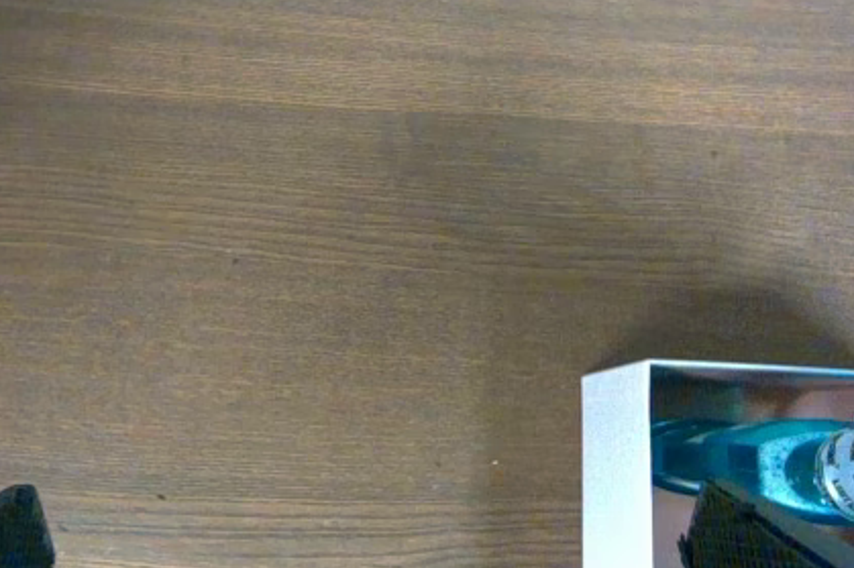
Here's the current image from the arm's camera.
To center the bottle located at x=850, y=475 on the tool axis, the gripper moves 16.3 centimeters right and 8.5 centimeters down.
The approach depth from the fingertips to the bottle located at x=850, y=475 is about 10.2 centimeters.
